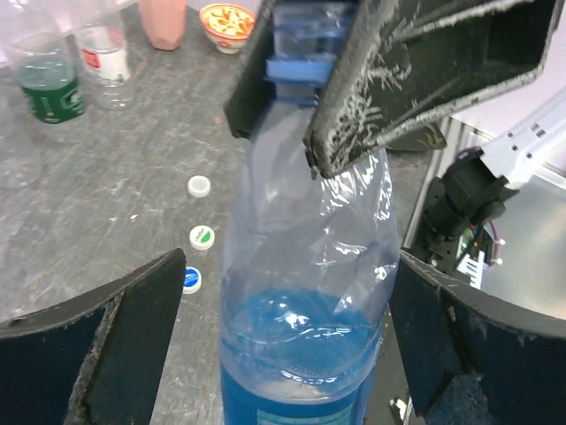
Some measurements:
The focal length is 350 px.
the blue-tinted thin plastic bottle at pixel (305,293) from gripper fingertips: 5 centimeters
